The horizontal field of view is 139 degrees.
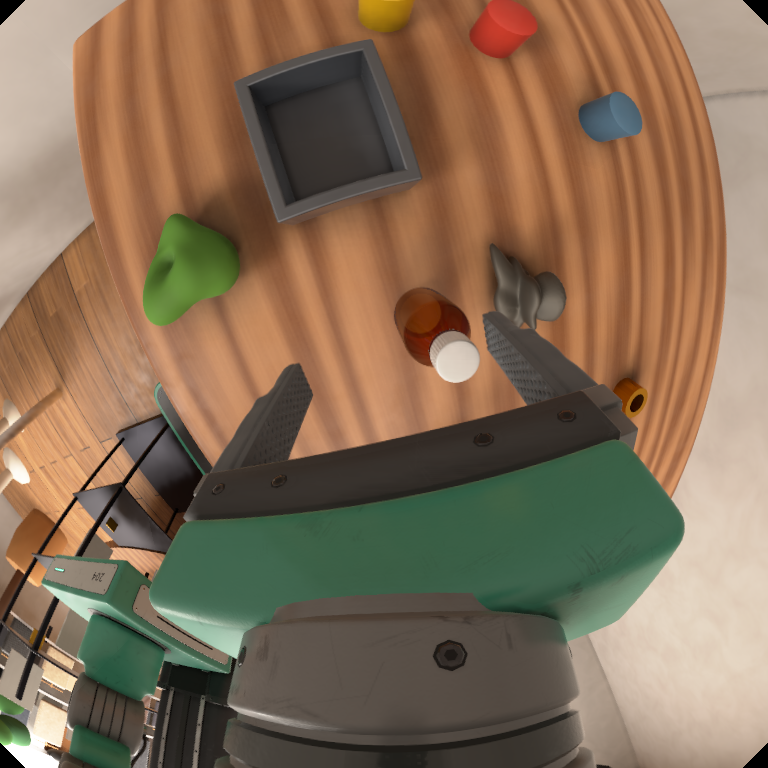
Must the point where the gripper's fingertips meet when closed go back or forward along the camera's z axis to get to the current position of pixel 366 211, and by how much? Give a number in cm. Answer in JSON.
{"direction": "forward", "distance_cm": 4.1}

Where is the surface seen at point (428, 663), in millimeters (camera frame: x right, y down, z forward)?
(5, 31, 26)

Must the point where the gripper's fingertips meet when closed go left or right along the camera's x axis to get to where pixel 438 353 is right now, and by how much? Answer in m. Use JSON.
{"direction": "right", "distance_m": 0.024}

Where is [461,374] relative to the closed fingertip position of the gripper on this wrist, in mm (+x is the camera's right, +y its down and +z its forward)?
(38, 11, -11)

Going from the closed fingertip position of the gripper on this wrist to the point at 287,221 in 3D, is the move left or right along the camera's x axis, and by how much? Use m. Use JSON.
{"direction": "left", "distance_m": 0.071}

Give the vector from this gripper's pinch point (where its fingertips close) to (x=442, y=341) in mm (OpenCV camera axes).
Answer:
(26, -7, -14)

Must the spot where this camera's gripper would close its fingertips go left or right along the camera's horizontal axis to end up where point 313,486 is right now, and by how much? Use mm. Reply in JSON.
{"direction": "left", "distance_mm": 22}

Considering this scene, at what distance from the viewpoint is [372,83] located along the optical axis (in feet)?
0.48

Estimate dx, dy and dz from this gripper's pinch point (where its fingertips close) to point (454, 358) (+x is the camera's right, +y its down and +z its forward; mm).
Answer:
(33, 3, -16)

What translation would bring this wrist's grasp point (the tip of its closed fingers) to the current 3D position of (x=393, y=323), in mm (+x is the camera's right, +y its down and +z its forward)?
(3, -36, 85)

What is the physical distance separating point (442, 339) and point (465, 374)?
0.02 meters

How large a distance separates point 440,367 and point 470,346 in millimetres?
20

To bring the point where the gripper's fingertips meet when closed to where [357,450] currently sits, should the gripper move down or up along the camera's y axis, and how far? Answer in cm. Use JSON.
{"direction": "down", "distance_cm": 3.3}

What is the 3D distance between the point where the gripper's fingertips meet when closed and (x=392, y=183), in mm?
113

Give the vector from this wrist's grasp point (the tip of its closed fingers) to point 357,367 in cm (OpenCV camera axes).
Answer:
(-3.0, 0.2, 10.1)

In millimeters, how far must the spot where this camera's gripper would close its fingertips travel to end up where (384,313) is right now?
92

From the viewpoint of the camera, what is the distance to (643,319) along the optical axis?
0.28 metres

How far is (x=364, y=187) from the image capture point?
0.576ft

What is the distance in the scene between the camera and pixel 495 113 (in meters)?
0.19

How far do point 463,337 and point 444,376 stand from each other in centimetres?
2.4
